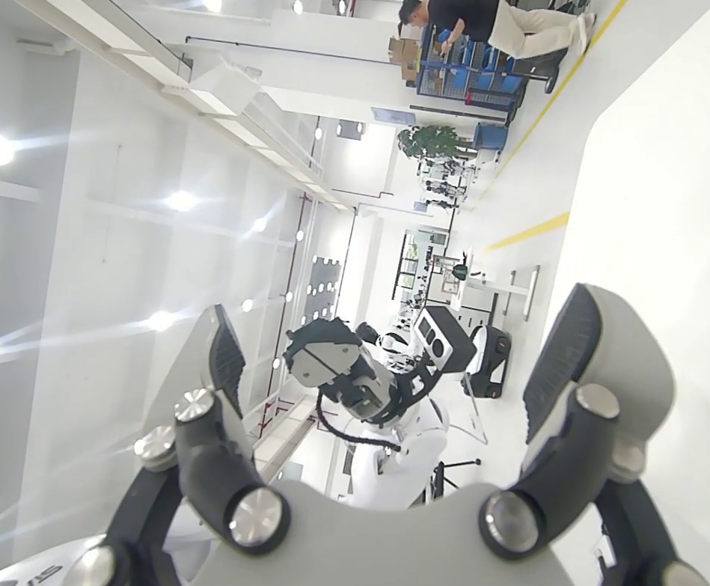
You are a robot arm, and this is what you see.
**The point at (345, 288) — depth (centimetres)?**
761.4

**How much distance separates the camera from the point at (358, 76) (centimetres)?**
434.1

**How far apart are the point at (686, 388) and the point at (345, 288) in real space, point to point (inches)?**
288.4

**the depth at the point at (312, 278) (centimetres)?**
777.4

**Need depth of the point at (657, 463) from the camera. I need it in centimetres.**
32.6

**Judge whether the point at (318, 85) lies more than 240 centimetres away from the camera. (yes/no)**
yes

